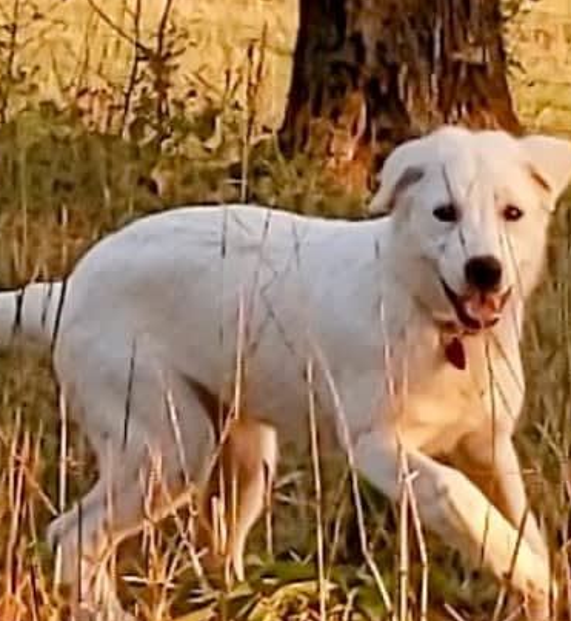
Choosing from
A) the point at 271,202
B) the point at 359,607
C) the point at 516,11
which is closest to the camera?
the point at 359,607

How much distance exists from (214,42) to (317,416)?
8.61 meters

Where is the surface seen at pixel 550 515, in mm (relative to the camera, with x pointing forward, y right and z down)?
(5535, 535, 414)

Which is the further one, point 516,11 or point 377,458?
point 516,11

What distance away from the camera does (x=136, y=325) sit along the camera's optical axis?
5.28 metres

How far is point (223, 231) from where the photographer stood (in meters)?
5.26

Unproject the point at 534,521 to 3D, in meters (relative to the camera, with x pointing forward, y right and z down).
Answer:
(5.07, 0.46, 0.39)

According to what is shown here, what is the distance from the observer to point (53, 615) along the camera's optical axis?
408 cm

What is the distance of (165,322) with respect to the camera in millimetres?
5285

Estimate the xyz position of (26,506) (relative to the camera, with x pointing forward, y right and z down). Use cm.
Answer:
(439, -42, 32)

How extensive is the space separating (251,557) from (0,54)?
19.1ft

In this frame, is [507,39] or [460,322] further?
[507,39]

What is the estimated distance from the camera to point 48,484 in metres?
5.83

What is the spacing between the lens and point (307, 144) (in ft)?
31.7

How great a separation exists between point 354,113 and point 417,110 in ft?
0.74

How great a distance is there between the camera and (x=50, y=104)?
1032cm

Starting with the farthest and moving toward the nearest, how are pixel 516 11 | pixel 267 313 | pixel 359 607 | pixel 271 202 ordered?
pixel 516 11, pixel 271 202, pixel 267 313, pixel 359 607

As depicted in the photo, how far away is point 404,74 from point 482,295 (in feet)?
15.7

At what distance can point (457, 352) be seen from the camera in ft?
16.7

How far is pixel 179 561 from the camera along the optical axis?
5174 millimetres

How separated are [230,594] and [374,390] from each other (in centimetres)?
86

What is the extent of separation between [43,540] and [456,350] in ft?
2.97

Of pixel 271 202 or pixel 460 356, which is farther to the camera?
pixel 271 202
